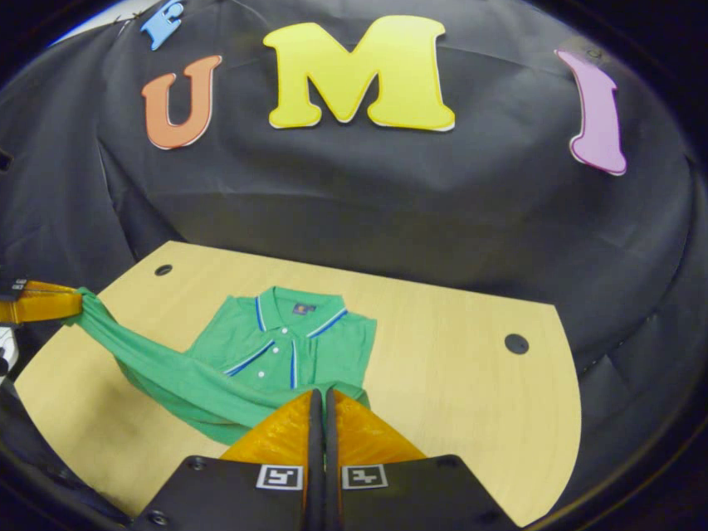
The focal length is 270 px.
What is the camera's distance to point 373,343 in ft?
1.404

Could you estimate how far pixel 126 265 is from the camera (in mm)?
677

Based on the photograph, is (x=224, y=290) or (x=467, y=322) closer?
(x=467, y=322)

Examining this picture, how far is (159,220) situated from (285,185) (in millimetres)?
501

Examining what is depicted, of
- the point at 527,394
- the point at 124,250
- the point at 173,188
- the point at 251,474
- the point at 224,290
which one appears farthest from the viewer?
the point at 124,250

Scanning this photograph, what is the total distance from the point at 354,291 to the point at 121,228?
2.654ft

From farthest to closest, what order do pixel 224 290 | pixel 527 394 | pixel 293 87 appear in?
pixel 224 290 → pixel 293 87 → pixel 527 394

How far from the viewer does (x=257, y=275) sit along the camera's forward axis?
585 mm

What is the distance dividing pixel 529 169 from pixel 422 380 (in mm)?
437

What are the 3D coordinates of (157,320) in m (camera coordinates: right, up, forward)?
(-0.403, -0.127, 0.430)

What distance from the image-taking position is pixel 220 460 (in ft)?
0.178

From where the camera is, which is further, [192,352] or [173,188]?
[173,188]

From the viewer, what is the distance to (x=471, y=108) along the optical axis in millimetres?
340

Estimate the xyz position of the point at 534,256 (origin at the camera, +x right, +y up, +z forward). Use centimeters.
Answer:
(37.6, 2.6, 45.7)

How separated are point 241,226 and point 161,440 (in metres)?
0.559

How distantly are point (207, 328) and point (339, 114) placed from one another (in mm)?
507

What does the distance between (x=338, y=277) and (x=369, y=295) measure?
93 millimetres

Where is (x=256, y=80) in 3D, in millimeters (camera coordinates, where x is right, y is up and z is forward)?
(-183, 442, 396)

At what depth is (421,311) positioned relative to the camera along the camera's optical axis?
1.647ft

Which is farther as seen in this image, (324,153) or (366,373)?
(324,153)

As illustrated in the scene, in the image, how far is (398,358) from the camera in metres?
0.400

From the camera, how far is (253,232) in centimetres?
62.0

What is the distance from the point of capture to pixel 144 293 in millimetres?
501
